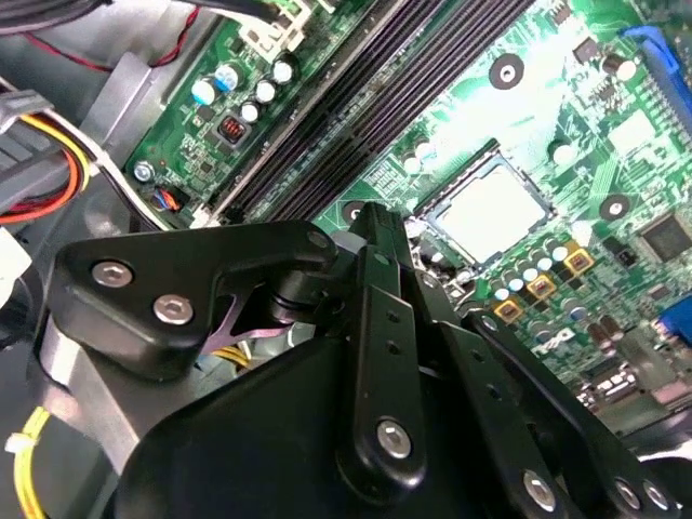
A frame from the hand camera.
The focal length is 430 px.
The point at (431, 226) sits 6.9 inches from the camera.
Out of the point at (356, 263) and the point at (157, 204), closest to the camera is the point at (356, 263).
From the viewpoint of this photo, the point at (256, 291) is 4.4 inches away.
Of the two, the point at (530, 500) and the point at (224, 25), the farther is the point at (224, 25).
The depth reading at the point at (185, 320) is 2.8 inches.
